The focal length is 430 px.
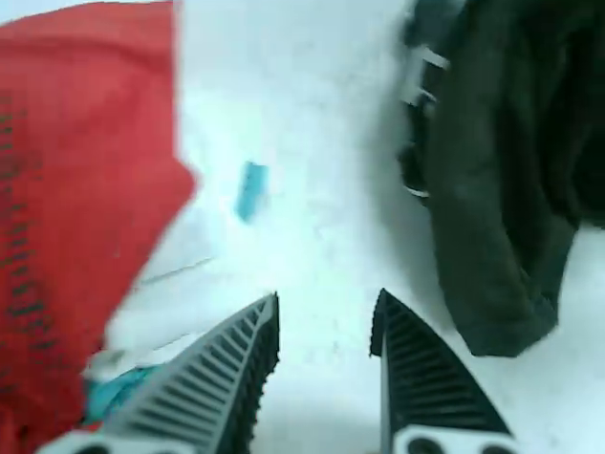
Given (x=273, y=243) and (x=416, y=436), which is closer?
(x=416, y=436)

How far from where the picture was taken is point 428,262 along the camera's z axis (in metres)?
0.24

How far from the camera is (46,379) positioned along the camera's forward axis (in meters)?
0.19

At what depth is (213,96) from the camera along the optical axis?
10.00 inches

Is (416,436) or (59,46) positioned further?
(59,46)

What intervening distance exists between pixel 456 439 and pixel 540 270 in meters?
0.16

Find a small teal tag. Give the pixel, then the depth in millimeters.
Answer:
[250,188], 244 millimeters

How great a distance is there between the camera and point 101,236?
19.1cm

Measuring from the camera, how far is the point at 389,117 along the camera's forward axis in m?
0.24

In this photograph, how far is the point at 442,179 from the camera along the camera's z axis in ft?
0.64

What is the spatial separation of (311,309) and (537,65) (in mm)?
167

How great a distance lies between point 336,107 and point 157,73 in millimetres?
98

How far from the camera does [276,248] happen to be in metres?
0.25

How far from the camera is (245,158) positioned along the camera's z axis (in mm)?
251

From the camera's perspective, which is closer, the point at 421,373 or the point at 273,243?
the point at 421,373

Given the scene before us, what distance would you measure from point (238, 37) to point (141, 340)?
0.17 m

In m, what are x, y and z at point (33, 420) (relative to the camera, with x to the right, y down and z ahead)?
(-0.131, 0.094, 0.210)

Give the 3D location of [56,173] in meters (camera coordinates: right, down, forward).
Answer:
(-0.109, -0.024, 0.192)
